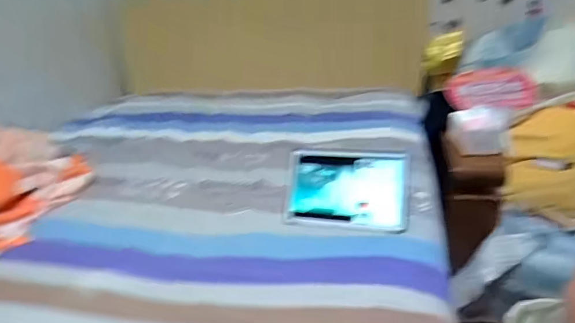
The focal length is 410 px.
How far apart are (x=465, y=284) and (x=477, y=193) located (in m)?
0.220

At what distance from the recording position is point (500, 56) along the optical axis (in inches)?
53.55

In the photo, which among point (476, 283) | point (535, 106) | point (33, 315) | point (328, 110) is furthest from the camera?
point (328, 110)

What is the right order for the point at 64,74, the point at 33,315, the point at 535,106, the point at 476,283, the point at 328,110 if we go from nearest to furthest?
the point at 33,315, the point at 476,283, the point at 535,106, the point at 328,110, the point at 64,74

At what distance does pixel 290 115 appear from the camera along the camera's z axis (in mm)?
1398

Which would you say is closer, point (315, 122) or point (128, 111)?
point (315, 122)

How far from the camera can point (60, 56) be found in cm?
162.4

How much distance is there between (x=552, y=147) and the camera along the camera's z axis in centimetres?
110.1

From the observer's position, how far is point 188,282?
2.379 feet

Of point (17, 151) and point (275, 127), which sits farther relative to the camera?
point (275, 127)

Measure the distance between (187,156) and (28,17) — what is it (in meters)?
1.015

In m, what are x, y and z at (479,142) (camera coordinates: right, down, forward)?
(0.466, -0.046, 1.003)

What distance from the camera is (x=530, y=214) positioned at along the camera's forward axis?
1124 mm

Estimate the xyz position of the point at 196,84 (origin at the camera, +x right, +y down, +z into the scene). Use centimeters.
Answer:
(-31.2, -26.4, 141.5)

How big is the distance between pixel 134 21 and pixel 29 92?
914mm

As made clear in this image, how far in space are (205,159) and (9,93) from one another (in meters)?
1.245

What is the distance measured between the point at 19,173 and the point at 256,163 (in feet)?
1.876

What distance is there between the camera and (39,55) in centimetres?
166.4

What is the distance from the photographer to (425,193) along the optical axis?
3.058 feet

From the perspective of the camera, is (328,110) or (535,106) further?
(328,110)

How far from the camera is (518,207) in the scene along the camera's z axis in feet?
3.727

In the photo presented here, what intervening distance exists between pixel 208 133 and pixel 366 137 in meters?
0.516

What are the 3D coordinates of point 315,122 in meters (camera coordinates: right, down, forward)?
(0.090, -0.128, 1.344)
